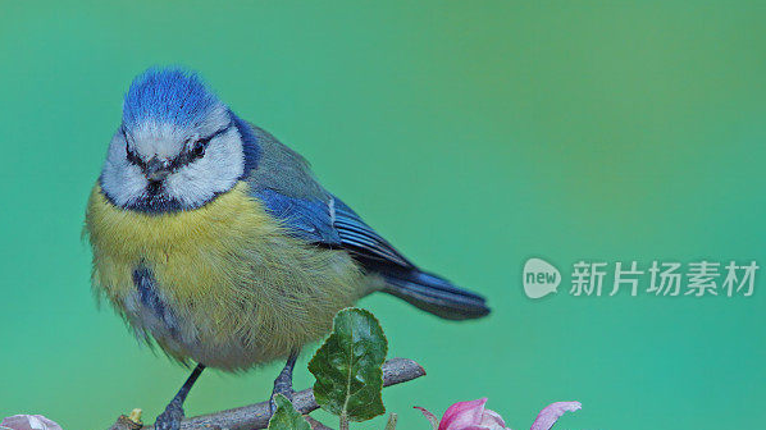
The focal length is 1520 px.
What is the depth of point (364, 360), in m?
0.302
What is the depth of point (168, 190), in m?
0.432
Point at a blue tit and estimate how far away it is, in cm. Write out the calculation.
Location: (232, 241)
Edge pixels: (105, 160), (474, 318)
Apparent size = √((474 − 105)² + (318 − 160)²) = 401 px
True size ≈ 11.5 cm
Distance from the camera = focal length × true size ÷ apparent size = 1520 × 11.5 ÷ 401 = 43.6 cm
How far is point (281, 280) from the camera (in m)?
0.432
